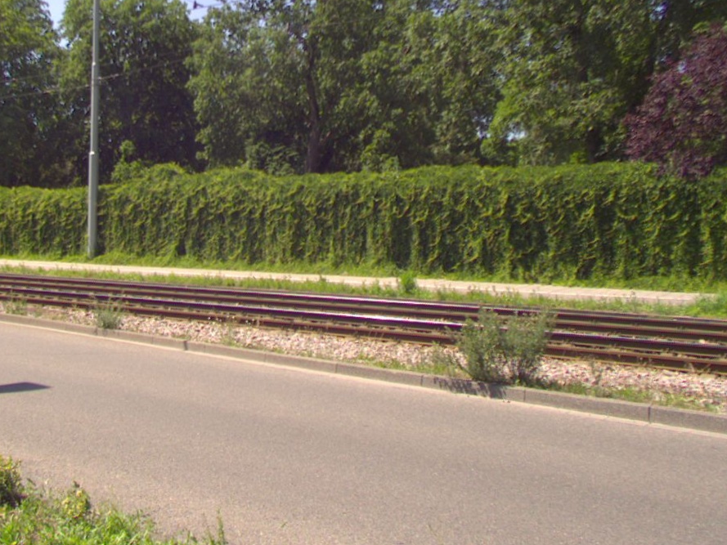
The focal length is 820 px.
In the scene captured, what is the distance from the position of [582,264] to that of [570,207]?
4.45 feet

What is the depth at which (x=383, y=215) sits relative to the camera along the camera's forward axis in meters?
23.4

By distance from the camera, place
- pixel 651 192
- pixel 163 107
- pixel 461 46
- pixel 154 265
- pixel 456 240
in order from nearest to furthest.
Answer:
pixel 651 192 → pixel 456 240 → pixel 154 265 → pixel 461 46 → pixel 163 107

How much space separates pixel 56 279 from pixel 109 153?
18380mm

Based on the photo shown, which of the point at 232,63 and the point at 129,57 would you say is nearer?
the point at 232,63

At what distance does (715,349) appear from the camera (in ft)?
37.6

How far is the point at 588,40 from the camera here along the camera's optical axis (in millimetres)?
27019

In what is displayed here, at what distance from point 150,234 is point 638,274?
15.2 m

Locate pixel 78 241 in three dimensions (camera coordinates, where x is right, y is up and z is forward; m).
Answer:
(-10.70, 1.07, 29.51)

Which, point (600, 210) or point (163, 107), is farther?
point (163, 107)

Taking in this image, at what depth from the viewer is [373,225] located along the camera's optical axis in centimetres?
2361

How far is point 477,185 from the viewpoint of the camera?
22.3 metres

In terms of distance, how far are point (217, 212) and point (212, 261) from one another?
1608 millimetres

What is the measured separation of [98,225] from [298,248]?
8689 mm

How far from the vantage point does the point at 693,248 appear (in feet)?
66.3

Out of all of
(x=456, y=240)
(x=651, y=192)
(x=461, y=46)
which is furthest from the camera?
(x=461, y=46)

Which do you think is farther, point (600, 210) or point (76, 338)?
point (600, 210)

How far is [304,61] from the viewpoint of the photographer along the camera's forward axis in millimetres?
34581

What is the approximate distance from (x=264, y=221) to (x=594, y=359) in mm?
16059

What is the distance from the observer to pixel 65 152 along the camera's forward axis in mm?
38092

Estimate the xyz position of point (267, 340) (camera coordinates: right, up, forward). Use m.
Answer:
(-1.33, -0.91, 11.23)

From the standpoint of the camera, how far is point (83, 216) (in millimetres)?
29199

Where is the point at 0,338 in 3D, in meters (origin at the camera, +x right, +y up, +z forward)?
(-5.01, -0.93, 10.68)
